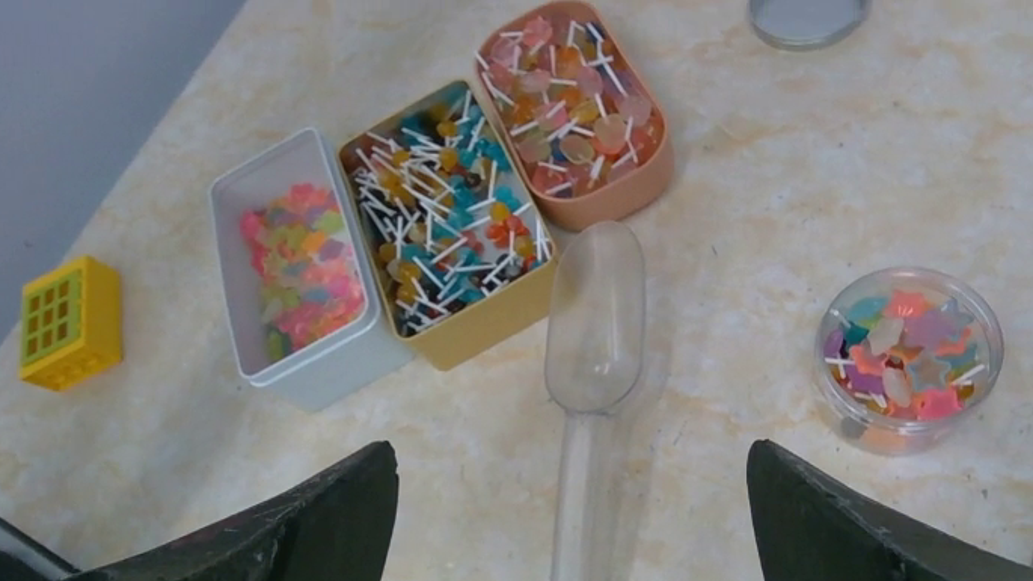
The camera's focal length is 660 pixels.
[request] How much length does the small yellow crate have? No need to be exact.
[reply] That's around 0.11 m.
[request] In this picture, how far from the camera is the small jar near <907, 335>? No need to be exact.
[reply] 0.33 m, roughly.
